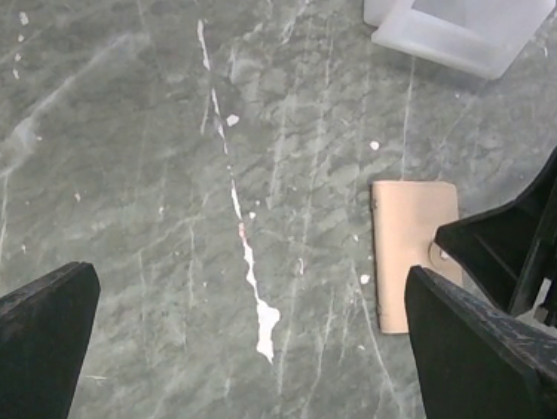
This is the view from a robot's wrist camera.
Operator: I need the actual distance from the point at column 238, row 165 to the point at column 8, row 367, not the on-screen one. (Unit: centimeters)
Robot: 26.5cm
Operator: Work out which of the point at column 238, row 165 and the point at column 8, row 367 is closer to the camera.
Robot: The point at column 8, row 367
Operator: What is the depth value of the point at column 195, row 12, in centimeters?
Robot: 35.4cm
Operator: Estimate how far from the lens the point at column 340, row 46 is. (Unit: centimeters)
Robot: 40.8cm
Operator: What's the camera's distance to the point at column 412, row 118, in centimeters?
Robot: 43.7cm
